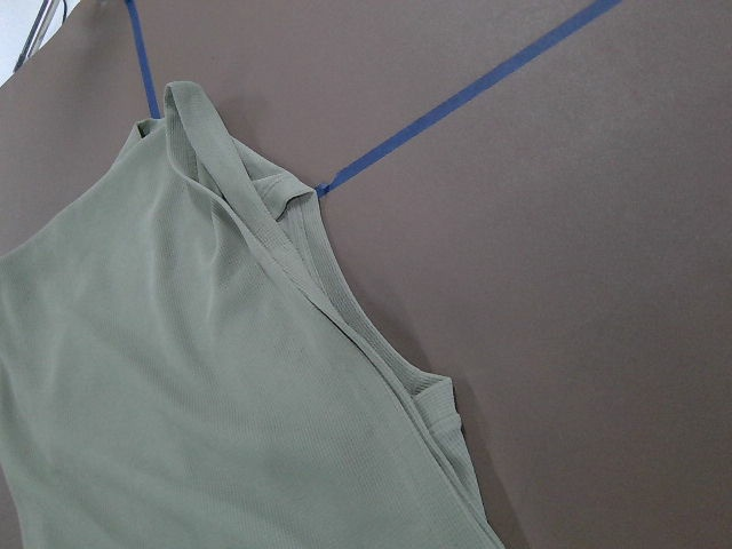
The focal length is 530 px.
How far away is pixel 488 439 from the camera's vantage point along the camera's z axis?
10.75 inches

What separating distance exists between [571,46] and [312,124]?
0.589 feet

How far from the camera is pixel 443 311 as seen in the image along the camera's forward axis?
0.303 metres

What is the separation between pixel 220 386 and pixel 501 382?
19.1 centimetres

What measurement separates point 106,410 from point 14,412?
0.392ft

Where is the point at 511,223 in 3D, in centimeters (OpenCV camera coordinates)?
(8.1, -2.8, 29.8)

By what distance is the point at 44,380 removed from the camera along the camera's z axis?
17.72 inches

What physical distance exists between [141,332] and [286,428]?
0.158 meters

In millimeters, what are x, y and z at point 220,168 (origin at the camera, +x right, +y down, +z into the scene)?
(-115, -81, 412)

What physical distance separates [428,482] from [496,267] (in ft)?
0.400

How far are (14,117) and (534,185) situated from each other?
0.600 m

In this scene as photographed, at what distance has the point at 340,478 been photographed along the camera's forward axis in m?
0.303

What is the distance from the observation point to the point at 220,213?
403 millimetres

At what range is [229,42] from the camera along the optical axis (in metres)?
0.460

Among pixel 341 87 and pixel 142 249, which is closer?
pixel 341 87

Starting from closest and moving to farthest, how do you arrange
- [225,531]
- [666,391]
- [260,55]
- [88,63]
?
[666,391] < [225,531] < [260,55] < [88,63]

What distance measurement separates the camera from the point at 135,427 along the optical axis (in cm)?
38.7

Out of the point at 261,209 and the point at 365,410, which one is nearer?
the point at 365,410

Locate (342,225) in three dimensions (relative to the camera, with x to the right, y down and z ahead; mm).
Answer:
(-17, -31, 351)

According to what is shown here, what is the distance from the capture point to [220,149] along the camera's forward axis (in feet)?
1.375

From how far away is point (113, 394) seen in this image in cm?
40.7

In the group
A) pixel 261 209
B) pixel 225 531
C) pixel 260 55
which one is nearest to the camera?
pixel 225 531

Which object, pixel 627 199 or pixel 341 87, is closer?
pixel 627 199
